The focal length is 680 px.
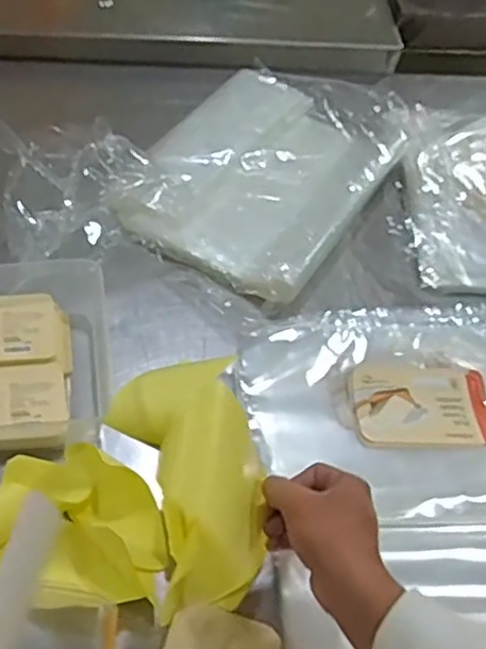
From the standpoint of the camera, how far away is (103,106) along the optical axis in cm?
96.3

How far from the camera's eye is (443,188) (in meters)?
0.908

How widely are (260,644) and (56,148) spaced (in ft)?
2.161

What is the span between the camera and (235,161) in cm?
86.9

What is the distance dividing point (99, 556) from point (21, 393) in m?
0.182

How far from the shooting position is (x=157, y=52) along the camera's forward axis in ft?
3.506

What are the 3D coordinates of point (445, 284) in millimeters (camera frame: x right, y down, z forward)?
(223, -39, 836)

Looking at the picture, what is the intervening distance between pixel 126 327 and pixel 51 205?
19.2 cm

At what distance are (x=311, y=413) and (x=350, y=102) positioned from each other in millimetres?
442

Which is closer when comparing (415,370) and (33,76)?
(415,370)

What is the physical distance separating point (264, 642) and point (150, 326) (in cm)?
35.6

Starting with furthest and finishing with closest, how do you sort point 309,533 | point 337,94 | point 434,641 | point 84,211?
point 337,94
point 84,211
point 309,533
point 434,641

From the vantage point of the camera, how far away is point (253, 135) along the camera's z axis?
926 mm

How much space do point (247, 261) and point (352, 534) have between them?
385mm

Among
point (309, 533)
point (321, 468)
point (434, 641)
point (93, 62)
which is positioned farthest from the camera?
point (93, 62)

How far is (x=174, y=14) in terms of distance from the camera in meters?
1.176

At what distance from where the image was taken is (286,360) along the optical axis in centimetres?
72.3

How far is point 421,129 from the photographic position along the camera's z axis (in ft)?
3.270

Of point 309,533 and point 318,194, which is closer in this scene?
point 309,533

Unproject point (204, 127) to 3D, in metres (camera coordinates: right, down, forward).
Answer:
(-0.054, -0.245, 0.923)

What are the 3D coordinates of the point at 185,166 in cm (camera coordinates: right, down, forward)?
(-7.1, -17.9, 83.7)

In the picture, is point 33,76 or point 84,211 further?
point 33,76

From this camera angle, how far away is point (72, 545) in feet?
1.817
